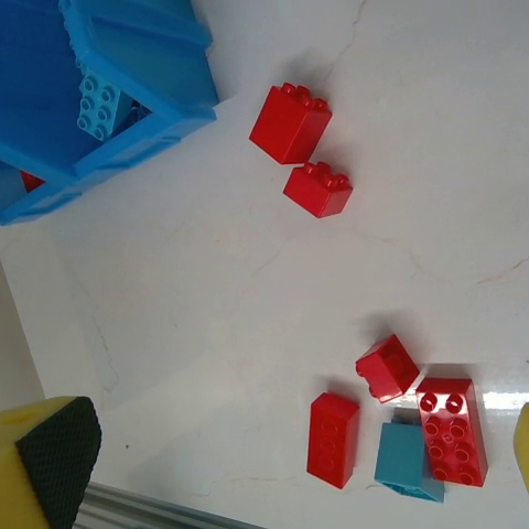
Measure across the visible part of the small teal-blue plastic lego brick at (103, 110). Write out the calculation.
Real size ≈ 3.6 cm
Endpoints: (82, 96), (122, 123)
Size in the image = √((122 - 82)² + (123 - 96)²) = 48 px
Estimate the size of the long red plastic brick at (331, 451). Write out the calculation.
Real size ≈ 6.9 cm
Endpoints: (329, 483), (336, 395)
Size in the image = √((336 - 329)² + (483 - 395)²) = 88 px
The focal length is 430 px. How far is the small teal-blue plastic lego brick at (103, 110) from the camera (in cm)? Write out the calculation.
Depth = focal length · real size / size in the image = 430 · 3.6 / 48 = 32.2 cm
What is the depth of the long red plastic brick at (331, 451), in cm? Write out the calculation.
Depth = focal length · real size / size in the image = 430 · 6.9 / 88 = 33.7 cm
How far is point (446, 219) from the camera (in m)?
0.259
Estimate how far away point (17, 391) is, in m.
0.670
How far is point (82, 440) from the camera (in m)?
0.089
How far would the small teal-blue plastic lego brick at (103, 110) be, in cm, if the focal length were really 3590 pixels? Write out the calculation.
Depth = focal length · real size / size in the image = 3590 · 3.6 / 48 = 269.2 cm
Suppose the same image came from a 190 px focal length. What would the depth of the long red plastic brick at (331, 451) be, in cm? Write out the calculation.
Depth = focal length · real size / size in the image = 190 · 6.9 / 88 = 14.9 cm
